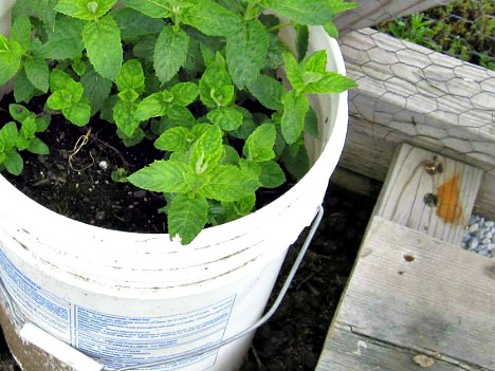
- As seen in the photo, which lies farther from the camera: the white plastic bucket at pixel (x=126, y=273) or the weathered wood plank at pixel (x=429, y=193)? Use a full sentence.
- Of the white plastic bucket at pixel (x=126, y=273) and the weathered wood plank at pixel (x=429, y=193), the one sitting further away is the weathered wood plank.
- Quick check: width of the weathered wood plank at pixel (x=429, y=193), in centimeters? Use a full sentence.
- The width of the weathered wood plank at pixel (x=429, y=193) is 9.2 centimeters.
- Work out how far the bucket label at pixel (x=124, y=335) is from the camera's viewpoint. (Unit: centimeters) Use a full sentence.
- The bucket label at pixel (x=124, y=335) sits 104.5 centimeters from the camera.
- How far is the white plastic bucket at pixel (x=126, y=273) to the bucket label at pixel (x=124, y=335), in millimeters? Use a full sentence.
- The bucket label at pixel (x=124, y=335) lies at a distance from the white plastic bucket at pixel (x=126, y=273) of about 109 millimeters.
